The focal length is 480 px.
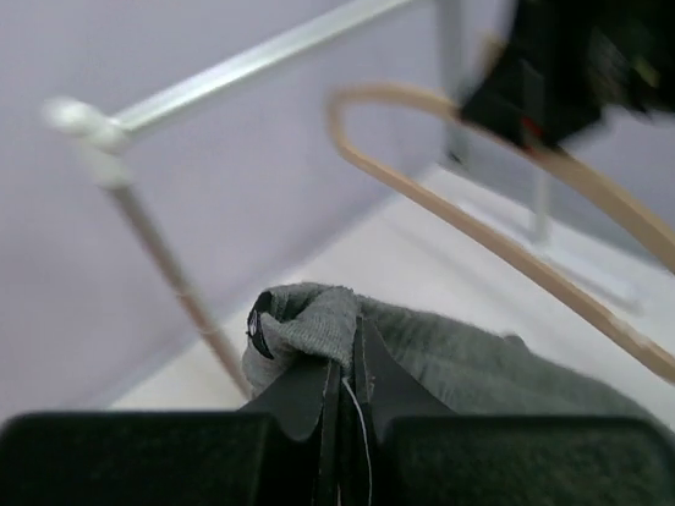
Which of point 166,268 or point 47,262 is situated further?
point 47,262

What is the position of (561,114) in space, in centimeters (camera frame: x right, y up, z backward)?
(12.1, 7.5, -25.3)

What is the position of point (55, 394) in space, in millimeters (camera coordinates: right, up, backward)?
(-437, -220, -747)

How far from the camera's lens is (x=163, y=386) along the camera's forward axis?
0.80 meters

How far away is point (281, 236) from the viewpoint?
2.904ft

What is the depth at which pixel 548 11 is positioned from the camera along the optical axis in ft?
0.76

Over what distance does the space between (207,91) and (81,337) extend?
520mm

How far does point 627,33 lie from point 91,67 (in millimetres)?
574

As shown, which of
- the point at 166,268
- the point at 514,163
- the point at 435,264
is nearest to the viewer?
the point at 166,268

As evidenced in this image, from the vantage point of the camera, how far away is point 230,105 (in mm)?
711

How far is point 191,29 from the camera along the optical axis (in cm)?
63.1

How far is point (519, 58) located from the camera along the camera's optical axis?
0.856 feet

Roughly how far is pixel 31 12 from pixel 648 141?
32.64 inches

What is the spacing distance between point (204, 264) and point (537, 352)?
1.788 feet

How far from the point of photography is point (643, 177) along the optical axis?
0.75m

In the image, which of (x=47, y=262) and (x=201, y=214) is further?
(x=201, y=214)

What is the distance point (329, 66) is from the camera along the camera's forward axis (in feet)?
2.57

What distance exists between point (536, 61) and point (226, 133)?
0.56m

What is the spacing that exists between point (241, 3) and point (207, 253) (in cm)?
37.9

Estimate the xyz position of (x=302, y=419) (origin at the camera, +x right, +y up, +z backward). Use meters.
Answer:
(-0.005, -0.026, -0.073)

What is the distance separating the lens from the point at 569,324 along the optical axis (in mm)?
692

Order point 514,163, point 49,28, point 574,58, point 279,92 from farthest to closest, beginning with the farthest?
point 514,163
point 279,92
point 49,28
point 574,58

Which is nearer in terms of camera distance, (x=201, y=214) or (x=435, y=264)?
(x=201, y=214)
